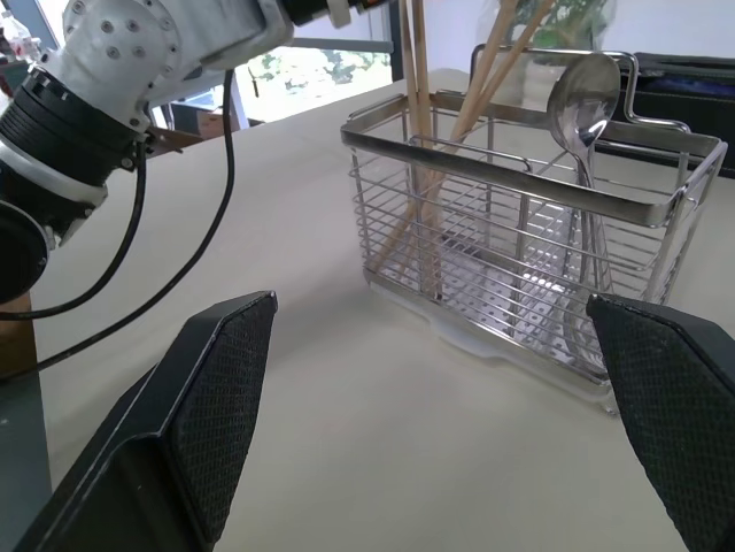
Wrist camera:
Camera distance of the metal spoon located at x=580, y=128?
23.9 cm
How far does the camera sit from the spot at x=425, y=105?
32.2 cm
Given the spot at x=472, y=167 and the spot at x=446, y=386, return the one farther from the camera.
the spot at x=446, y=386
